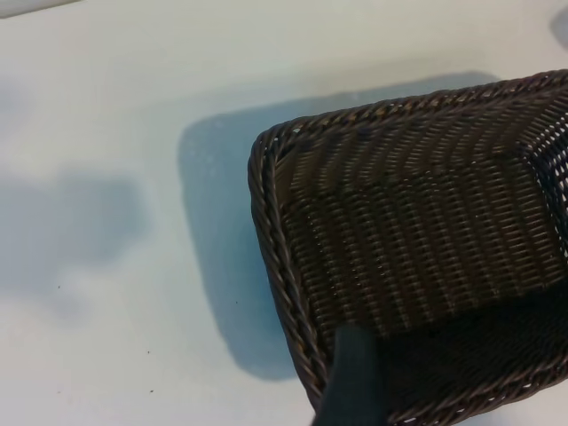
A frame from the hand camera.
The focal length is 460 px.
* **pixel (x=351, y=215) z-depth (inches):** 10.7
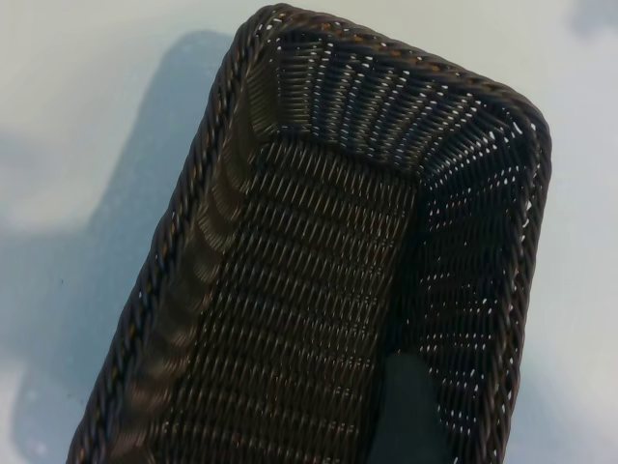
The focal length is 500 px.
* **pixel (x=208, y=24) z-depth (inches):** 11.1
